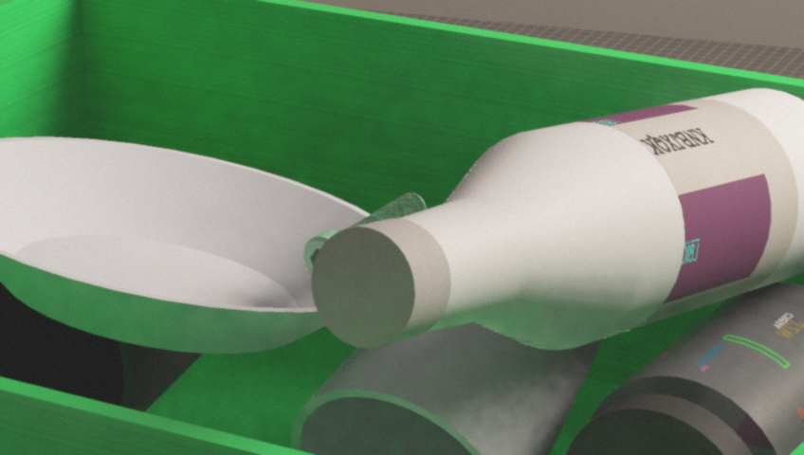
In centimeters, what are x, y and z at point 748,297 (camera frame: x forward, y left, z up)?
(90.2, -10.6, -2.1)

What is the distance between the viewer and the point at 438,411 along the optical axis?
2.745 ft

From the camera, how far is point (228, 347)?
0.847 meters

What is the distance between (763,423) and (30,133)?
1.092 feet

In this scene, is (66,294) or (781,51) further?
(781,51)

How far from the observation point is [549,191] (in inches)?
30.31

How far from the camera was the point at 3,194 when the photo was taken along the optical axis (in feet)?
2.986

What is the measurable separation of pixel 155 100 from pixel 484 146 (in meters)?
0.137

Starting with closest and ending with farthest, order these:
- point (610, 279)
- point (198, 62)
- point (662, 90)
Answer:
point (610, 279) < point (662, 90) < point (198, 62)

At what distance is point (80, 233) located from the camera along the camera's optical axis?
0.919m

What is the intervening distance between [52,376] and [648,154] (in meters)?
0.271

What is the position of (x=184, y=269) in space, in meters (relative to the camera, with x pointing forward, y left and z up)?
(0.907, 0.067, -0.013)

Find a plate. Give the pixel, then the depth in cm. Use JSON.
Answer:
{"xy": [160, 244], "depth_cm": 92.7}

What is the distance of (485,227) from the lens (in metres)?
0.748

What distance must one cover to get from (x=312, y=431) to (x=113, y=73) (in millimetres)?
240

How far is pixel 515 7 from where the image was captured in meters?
3.834

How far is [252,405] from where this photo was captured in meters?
0.995

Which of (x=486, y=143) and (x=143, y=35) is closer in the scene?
(x=486, y=143)
